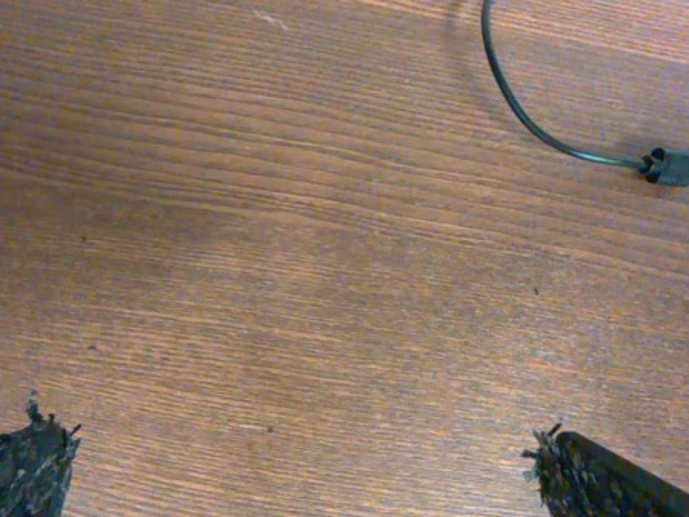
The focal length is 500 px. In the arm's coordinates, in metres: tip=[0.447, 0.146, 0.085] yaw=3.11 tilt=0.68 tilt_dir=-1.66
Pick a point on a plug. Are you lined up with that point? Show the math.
Plug: at (677, 168)
Going straight down, the gripper lands at: (302, 423)
Offset right in the picture ≈ 0.157 m
Offset up in the picture ≈ 0.105 m
Picture right, in the arm's axes = (cos(yaw), sin(yaw)) = (cos(3.11), sin(3.11)) = (-1.000, 0.032)
Picture up, in the arm's axes = (-sin(yaw), cos(yaw)) = (-0.032, -1.000)
Move = offset right · picture right + offset up · picture up = 0.157 · (-1.000, 0.032) + 0.105 · (-0.032, -1.000) = (-0.160, -0.100) m
Target = tip + move = (0.447, 0.146) + (-0.160, -0.100) = (0.287, 0.046) m
Length of the move = √((-0.160)² + (-0.100)²) = 0.189 m
Lined up (within 0.02 m)? 0.189 ≥ 0.02, so no
